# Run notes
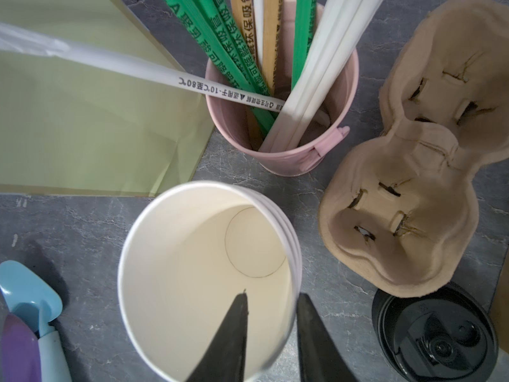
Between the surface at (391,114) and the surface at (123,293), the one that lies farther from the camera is the surface at (391,114).
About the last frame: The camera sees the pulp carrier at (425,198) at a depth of 0.177 meters.
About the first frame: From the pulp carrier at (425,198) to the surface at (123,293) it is 0.226 meters.
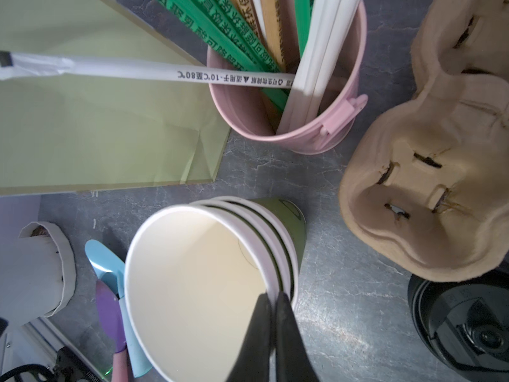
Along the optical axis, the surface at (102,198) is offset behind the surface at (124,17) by 0.250 meters.
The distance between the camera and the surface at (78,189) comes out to 0.147 meters.
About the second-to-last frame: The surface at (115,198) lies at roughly 0.288 meters from the camera.
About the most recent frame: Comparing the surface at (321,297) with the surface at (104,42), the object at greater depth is the surface at (321,297).
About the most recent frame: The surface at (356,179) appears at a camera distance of 0.155 meters.
